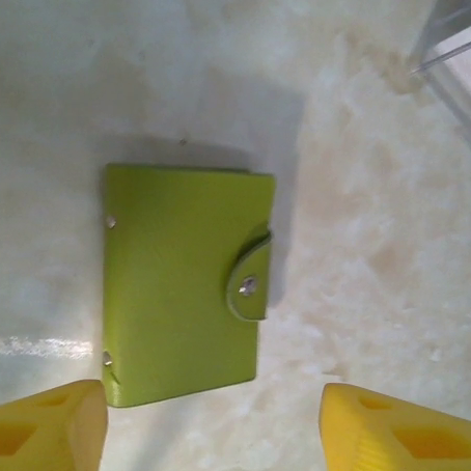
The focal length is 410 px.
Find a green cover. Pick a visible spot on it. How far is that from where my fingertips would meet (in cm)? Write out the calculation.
Where the fingertips would meet: pixel (213, 401), depth ≈ 9.4 cm
Green cover: pixel (188, 232), depth ≈ 17.6 cm
Forward = object depth - fingertip depth = 17.6 - 9.4 = 8.2 cm
Right of the fingertips ≈ -1.0 cm
Down from the fingertips ≈ -4.3 cm
Distance = sqrt(forward^2 + right^2 + down^2) = sqrt(8.2^2 + (-1.0)^2 + (-4.3)^2) = 9.3 cm
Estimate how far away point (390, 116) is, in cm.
24.4
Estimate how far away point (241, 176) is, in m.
0.18
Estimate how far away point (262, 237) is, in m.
0.20
